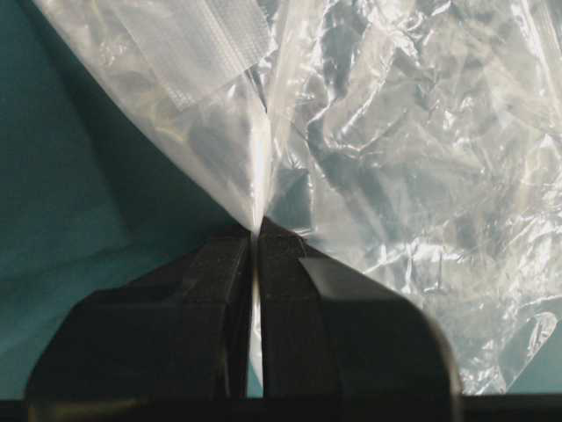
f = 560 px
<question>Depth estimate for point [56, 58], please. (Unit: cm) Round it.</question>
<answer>13cm.</answer>
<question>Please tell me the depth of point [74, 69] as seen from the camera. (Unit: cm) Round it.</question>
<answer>14cm.</answer>
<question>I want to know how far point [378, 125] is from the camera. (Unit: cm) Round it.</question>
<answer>18cm.</answer>
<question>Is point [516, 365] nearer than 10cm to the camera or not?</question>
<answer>No.</answer>
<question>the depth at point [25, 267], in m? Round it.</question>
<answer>0.13m.</answer>
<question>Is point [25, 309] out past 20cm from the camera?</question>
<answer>No.</answer>
